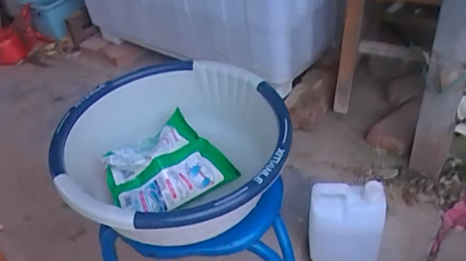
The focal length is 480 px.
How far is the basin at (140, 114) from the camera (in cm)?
73.6
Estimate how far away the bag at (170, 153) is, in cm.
75.6
